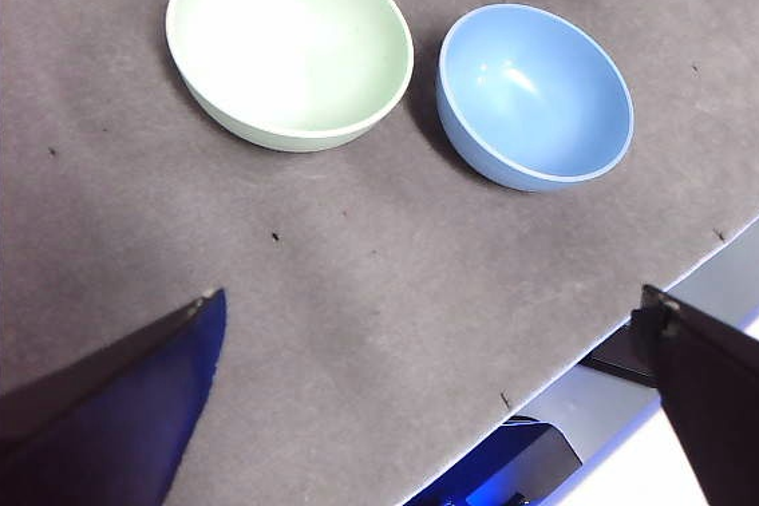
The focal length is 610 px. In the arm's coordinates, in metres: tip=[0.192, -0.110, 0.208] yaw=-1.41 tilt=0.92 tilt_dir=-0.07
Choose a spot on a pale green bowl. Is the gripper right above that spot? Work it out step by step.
Pale green bowl: at (289, 46)
Spot straight below the gripper: (316, 440)
Offset right in the picture ≈ -0.041 m
Offset up in the picture ≈ 0.238 m
Picture right, in the arm's axes = (cos(yaw), sin(yaw)) = (cos(-1.41), sin(-1.41)) = (0.160, -0.987)
Picture up, in the arm's axes = (-sin(yaw), cos(yaw)) = (0.987, 0.160)
Move = offset right × picture right + offset up × picture up = -0.041 × (0.160, -0.987) + 0.238 × (0.987, 0.160) = (0.228, 0.079) m
Target = tip + move = (0.192, -0.110) + (0.228, 0.079) = (0.420, -0.031) m
Distance to move = √(0.228² + 0.079²) = 0.241 m
Lined up (within 0.02 m)? 0.241 ≥ 0.02, so no
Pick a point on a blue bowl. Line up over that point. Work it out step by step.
Blue bowl: at (536, 94)
Spot straight below the gripper: (316, 440)
Offset right in the picture ≈ 0.139 m
Offset up in the picture ≈ 0.243 m
Picture right, in the arm's axes = (cos(yaw), sin(yaw)) = (cos(-1.41), sin(-1.41)) = (0.160, -0.987)
Picture up, in the arm's axes = (-sin(yaw), cos(yaw)) = (0.987, 0.160)
Move = offset right × picture right + offset up × picture up = 0.139 × (0.160, -0.987) + 0.243 × (0.987, 0.160) = (0.262, -0.098) m
Target = tip + move = (0.192, -0.110) + (0.262, -0.098) = (0.454, -0.208) m
Distance to move = √(0.262² + (-0.098)²) = 0.280 m
Lined up before moving (within 0.02 m)? 0.280 ≥ 0.02, so no
